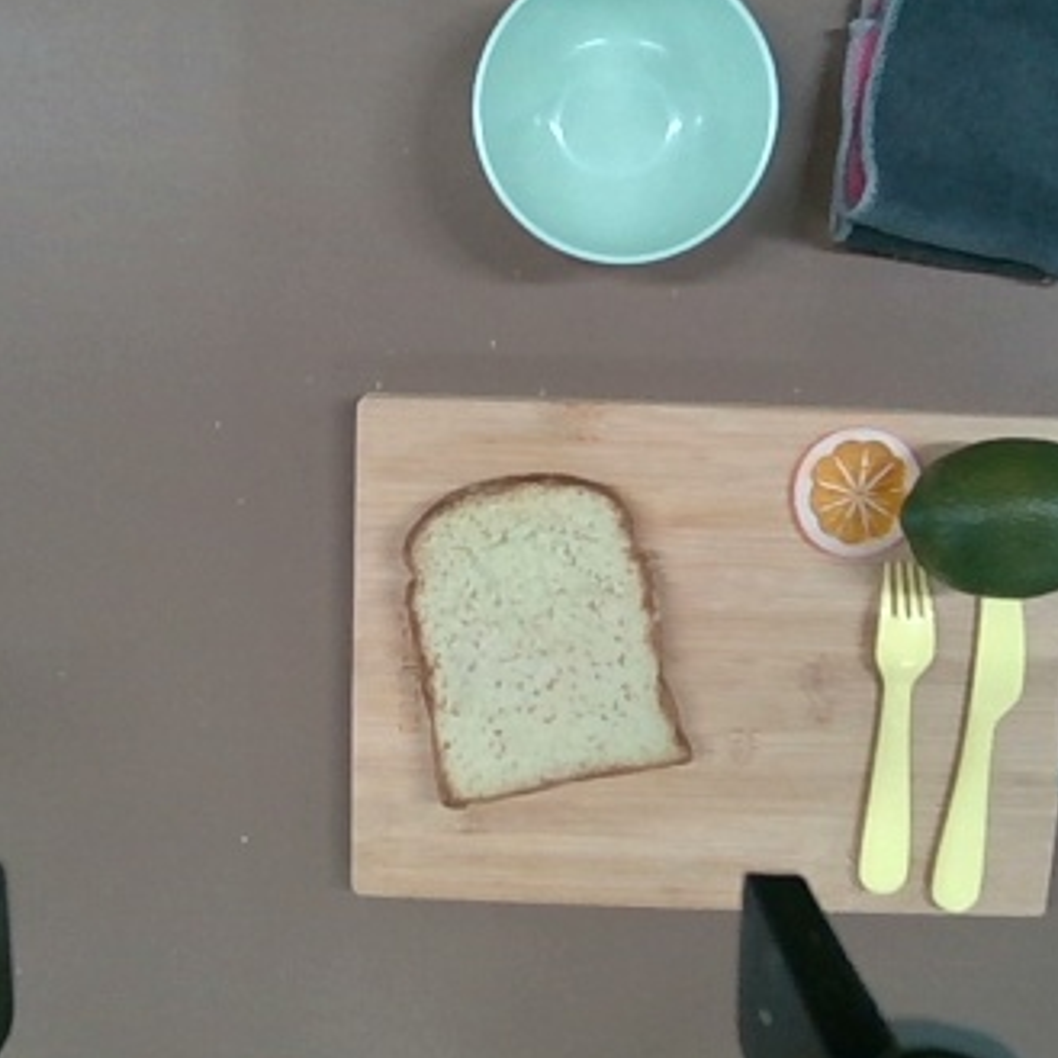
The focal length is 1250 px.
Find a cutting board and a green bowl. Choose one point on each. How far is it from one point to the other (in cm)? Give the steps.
Cutting board: pixel (763, 619), depth: about 56.2 cm
Green bowl: pixel (628, 107), depth: about 52.6 cm
Offset across the image: about 23.1 cm
Depth offset = 56.2 - 52.6 = 3.6 cm
Straight-line distance = sqrt(offset across the image^2 + depth offset^2) = sqrt(23.1^2 + 3.6^2) = 23.4 cm
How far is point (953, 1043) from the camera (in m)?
0.604
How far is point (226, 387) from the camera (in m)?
0.564
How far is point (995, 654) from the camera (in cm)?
55.9
